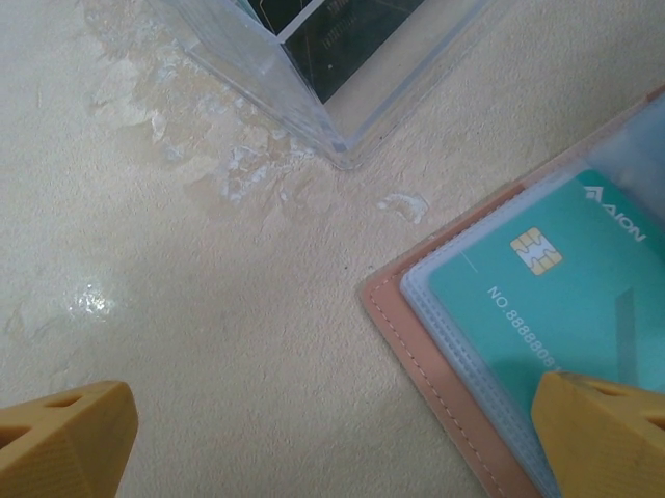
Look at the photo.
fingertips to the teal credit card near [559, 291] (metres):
0.06
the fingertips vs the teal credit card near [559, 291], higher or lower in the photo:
lower
